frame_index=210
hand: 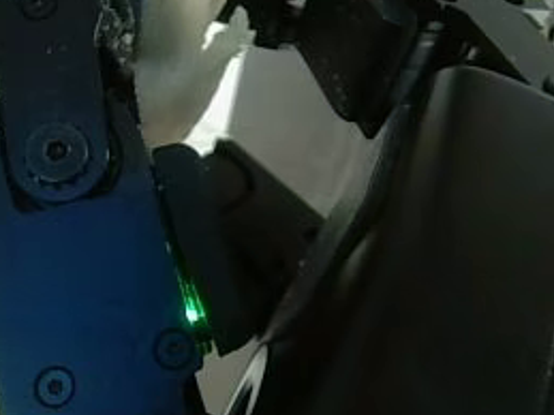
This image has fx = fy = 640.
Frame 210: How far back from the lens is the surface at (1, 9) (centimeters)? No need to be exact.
About 7 centimetres from the camera.
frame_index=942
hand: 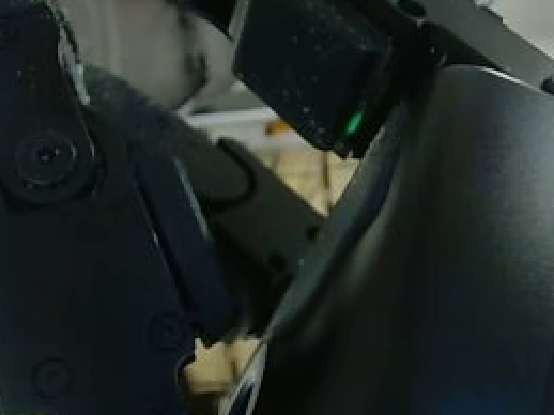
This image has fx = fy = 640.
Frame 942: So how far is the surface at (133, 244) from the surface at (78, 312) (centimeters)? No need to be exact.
My estimate is 1 centimetre.
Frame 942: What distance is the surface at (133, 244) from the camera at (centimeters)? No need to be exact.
Maybe 7 centimetres.
